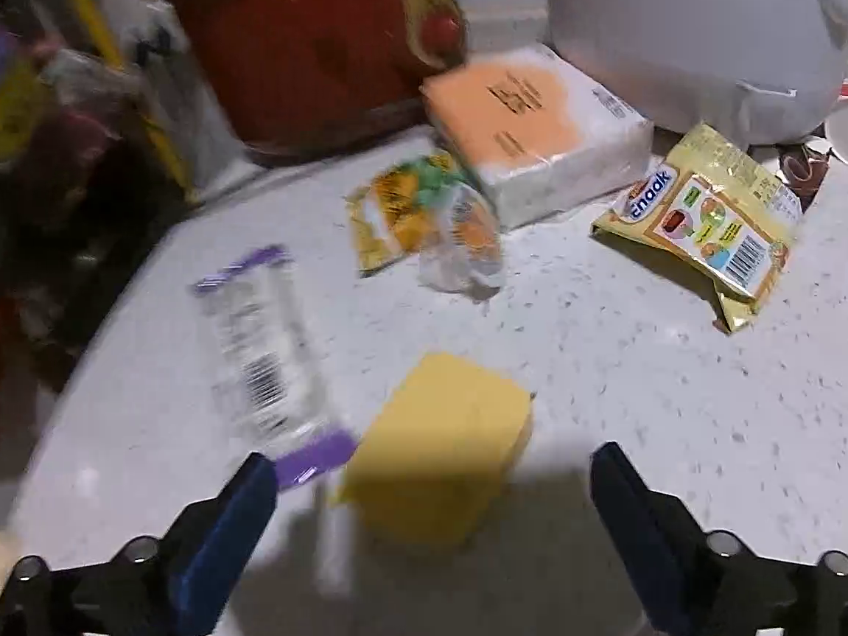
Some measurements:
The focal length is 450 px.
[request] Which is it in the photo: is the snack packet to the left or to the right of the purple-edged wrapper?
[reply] right
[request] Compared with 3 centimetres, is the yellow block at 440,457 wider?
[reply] yes
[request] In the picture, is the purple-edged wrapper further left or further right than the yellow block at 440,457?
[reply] left
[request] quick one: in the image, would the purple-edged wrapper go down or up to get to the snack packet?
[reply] up
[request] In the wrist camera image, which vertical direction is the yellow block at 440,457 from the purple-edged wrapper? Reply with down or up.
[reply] down
